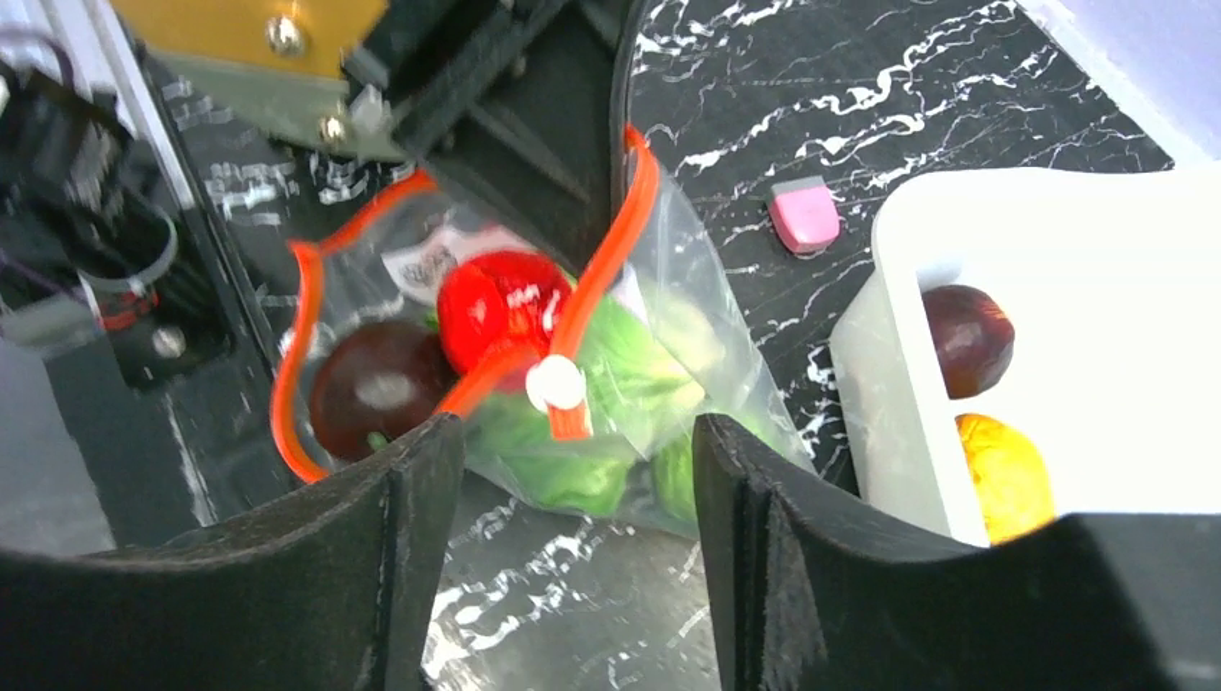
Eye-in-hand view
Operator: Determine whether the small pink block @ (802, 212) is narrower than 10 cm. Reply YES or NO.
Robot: YES.
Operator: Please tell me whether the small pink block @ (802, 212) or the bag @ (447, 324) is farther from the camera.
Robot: The small pink block.
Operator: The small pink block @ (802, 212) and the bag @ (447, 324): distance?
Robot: 30.4 cm.
